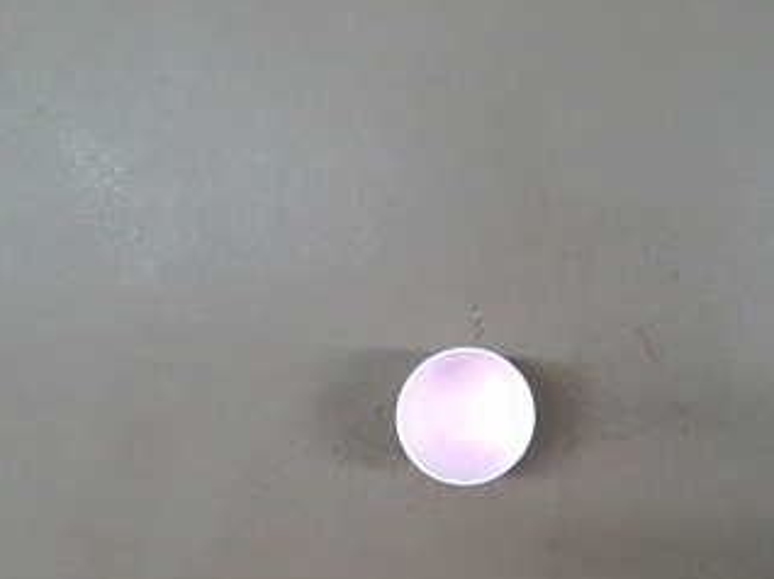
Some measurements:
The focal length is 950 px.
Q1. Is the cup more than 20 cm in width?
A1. No.

